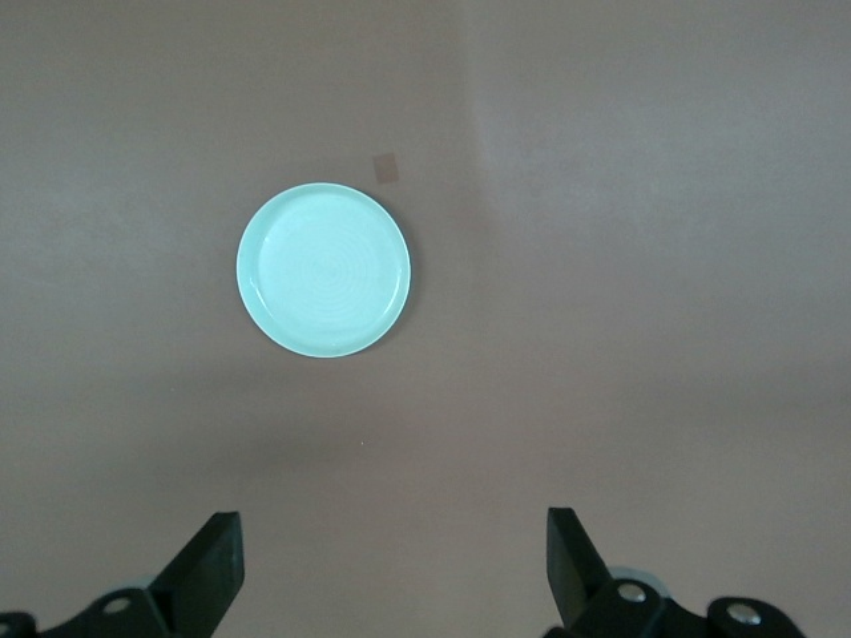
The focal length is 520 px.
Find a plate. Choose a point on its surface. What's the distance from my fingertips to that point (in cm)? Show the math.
Where the fingertips would meet: at (397, 519), depth ≈ 16.4 cm
Plate: at (323, 259), depth ≈ 55.8 cm
Ahead = object depth − fingertip depth = 55.8 − 16.4 = 39.4 cm
Right of the fingertips ≈ -10.4 cm
Down from the fingertips ≈ -13.3 cm
Straight-line distance = √(ahead² + right² + down²) = √(39.4² + (-10.4)² + (-13.3)²) = 42.9 cm
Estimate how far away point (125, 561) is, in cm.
60.6
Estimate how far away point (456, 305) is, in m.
0.565
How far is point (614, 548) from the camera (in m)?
0.601
